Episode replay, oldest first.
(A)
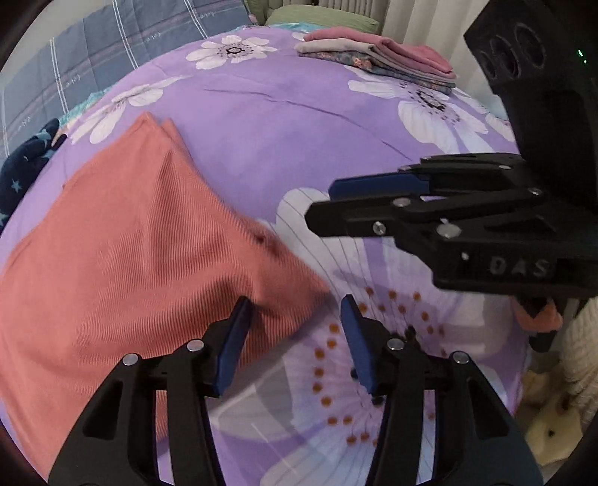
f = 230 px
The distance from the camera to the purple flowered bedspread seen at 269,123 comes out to 0.194m.
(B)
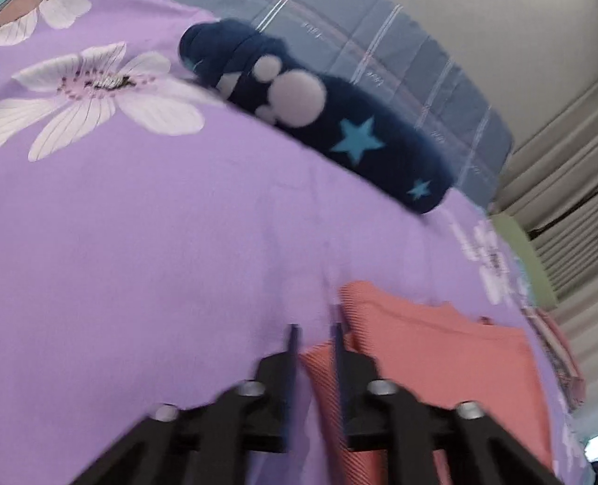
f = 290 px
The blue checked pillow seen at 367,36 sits 0.718m from the camera.
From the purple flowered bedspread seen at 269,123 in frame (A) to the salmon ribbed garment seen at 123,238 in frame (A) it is 0.162m.
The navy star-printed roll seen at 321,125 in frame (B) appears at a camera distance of 0.286m.
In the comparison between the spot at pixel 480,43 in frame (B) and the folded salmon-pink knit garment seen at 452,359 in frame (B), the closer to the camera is the folded salmon-pink knit garment seen at 452,359 in frame (B).
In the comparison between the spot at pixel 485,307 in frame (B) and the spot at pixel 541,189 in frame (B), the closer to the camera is the spot at pixel 485,307 in frame (B).
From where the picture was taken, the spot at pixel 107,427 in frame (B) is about 0.065m away.
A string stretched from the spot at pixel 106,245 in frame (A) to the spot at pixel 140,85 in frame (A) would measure 0.457m.
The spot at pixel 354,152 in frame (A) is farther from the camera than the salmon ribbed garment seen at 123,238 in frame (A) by 0.044m.
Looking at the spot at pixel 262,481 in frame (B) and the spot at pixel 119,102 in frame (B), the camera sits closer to the spot at pixel 262,481 in frame (B).
